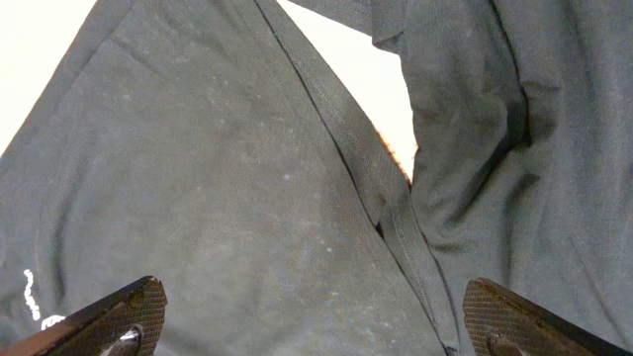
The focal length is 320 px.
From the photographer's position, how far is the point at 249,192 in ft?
0.892

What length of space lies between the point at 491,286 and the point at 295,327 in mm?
260

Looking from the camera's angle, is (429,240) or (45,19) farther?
(45,19)

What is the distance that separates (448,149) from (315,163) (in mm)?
96

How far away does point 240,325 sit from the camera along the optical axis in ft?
1.060

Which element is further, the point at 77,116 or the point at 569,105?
the point at 77,116

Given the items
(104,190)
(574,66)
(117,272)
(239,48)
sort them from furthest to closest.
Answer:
(117,272), (104,190), (239,48), (574,66)

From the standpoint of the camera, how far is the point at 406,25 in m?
0.178

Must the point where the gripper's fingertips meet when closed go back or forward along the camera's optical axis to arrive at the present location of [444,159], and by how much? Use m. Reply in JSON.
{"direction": "forward", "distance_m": 0.123}

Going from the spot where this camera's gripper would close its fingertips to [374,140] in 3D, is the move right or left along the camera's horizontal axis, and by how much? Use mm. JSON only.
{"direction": "right", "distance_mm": 44}

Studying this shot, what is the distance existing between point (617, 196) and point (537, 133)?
6.9 cm

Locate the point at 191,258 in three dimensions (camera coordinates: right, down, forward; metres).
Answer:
(-0.120, 0.081, 0.315)

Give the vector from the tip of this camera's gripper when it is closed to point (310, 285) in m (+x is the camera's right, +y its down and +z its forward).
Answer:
(-0.003, 0.062, 0.192)

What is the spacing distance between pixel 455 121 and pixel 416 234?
0.089 m

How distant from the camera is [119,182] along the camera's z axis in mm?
309

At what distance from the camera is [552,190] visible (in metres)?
0.202

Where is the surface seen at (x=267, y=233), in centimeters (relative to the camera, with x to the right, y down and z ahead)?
(-4.0, 5.0, 28.1)

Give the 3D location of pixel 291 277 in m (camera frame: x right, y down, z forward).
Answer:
(-0.020, 0.091, 0.290)

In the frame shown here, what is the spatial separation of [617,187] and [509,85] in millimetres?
95

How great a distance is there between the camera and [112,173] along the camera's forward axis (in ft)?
1.007

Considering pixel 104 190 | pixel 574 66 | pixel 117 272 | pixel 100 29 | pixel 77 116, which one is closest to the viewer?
pixel 574 66

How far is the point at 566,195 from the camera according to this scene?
205mm

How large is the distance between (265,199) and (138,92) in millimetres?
139

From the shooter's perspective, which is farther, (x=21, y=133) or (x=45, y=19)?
(x=21, y=133)

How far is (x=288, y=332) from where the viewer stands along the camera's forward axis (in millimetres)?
310

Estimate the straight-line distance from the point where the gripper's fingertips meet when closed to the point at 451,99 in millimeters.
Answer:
160

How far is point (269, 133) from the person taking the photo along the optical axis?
250 millimetres
